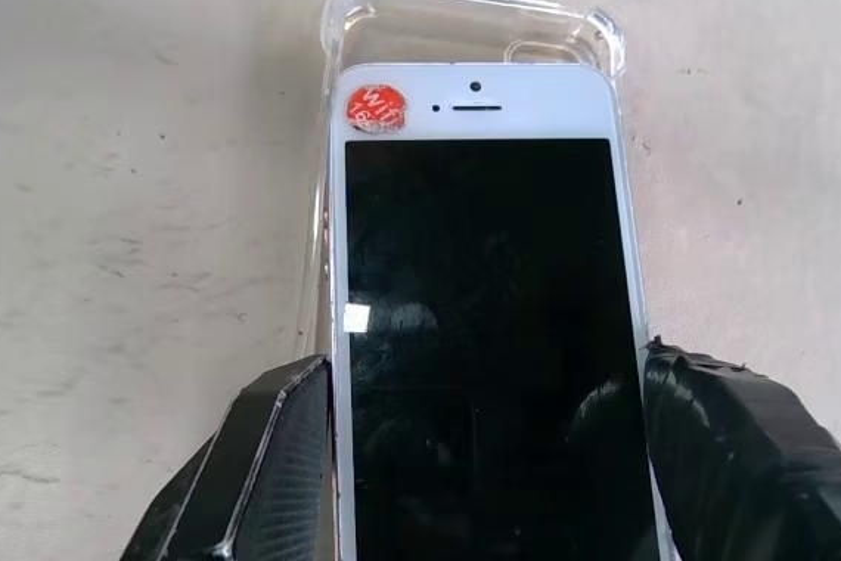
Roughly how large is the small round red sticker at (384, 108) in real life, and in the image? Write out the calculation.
True size ≈ 1.1 cm
Edges: (347, 108), (405, 108)
Size in the image = 405 - 347 = 58 px
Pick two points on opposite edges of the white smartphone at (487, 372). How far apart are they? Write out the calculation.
True size ≈ 5.4 cm
Edges: (336, 377), (643, 368)
Size in the image = √((643 - 336)² + (377 - 368)²) = 307 px
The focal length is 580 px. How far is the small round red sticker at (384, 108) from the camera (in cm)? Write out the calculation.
Distance = focal length × true size / size in the image = 580 × 1.1 / 58 = 11.0 cm
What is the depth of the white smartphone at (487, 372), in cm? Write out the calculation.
Distance = focal length × true size / size in the image = 580 × 5.4 / 307 = 10.2 cm
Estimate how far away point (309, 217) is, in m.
0.111
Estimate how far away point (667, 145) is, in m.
0.123
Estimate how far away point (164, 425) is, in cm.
10.2
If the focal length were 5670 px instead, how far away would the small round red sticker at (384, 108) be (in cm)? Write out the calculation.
Distance = focal length × true size / size in the image = 5670 × 1.1 / 58 = 107.5 cm
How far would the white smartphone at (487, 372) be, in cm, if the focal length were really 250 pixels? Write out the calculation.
Distance = focal length × true size / size in the image = 250 × 5.4 / 307 = 4.4 cm
